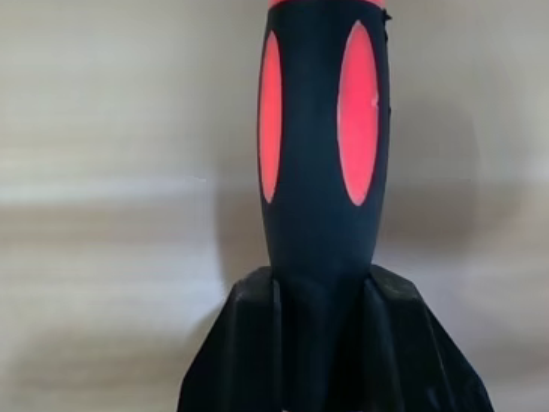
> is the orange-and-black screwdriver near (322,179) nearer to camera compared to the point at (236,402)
no
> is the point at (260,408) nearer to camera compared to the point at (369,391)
yes
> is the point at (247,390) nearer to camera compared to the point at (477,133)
yes
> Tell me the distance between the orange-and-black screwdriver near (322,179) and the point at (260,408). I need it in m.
0.046
